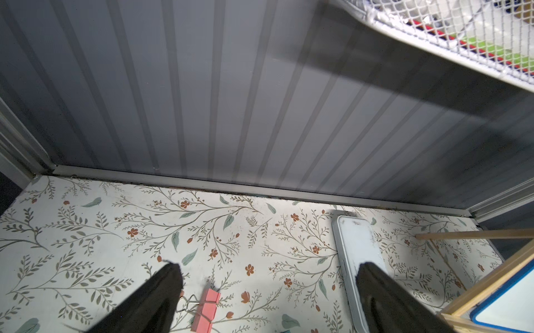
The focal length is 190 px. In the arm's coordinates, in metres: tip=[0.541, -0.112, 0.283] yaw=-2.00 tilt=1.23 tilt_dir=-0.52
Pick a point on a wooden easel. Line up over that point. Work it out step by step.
Wooden easel: at (451, 316)
Spot straight below the gripper: (226, 325)
Gap right in the image ≈ 0.351 m
Gap up in the image ≈ 0.010 m
Image right, in the arm's axes = (cos(yaw), sin(yaw)) = (cos(-2.00), sin(-2.00)) = (-0.416, -0.909)
Image up, in the arm's axes = (-sin(yaw), cos(yaw)) = (0.909, -0.416)
Move = gap right * image right + gap up * image up = 0.351 * (-0.416, -0.909) + 0.010 * (0.909, -0.416) = (-0.137, -0.323) m
Target = tip + move = (0.541, -0.112) + (-0.137, -0.323) = (0.404, -0.435) m
Length of the move = sqrt((-0.137)^2 + (-0.323)^2) = 0.351 m
Lined up before the move (within 0.02 m)? 0.351 >= 0.02, so no
